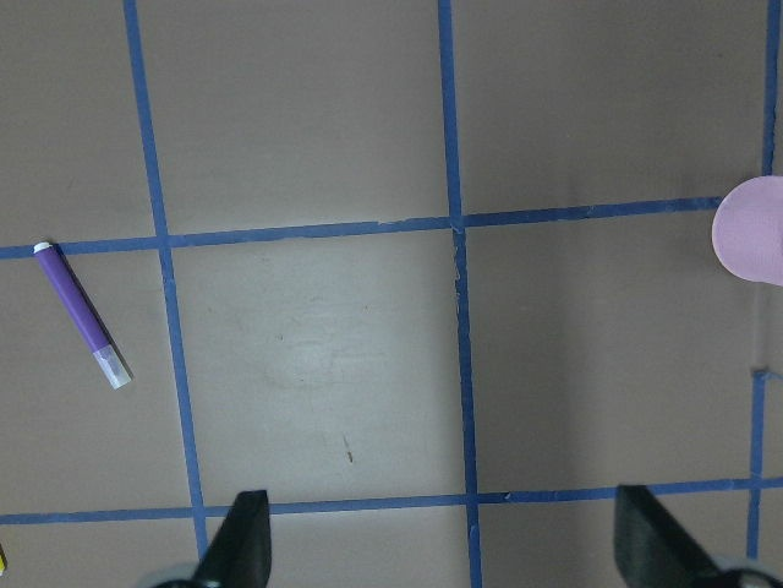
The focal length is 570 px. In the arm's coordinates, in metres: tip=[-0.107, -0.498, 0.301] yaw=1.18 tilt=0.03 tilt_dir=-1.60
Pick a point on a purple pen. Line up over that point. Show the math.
Purple pen: pixel (47, 256)
Going straight down, the gripper lands at: (421, 319)
Offset right in the image ≈ -0.306 m
Offset up in the image ≈ 0.058 m
Image right, in the arm's axes = (cos(yaw), sin(yaw)) = (cos(1.18), sin(1.18)) = (0.381, 0.925)
Image up, in the arm's axes = (-sin(yaw), cos(yaw)) = (-0.925, 0.381)
Move = offset right · image right + offset up · image up = -0.306 · (0.381, 0.925) + 0.058 · (-0.925, 0.381) = (-0.170, -0.261) m
New position = tip + move = (-0.107, -0.498) + (-0.170, -0.261) = (-0.277, -0.759) m
Distance to move = √((-0.170)² + (-0.261)²) = 0.311 m
Lined up already (within 0.02 m)? 0.311 ≥ 0.02, so no
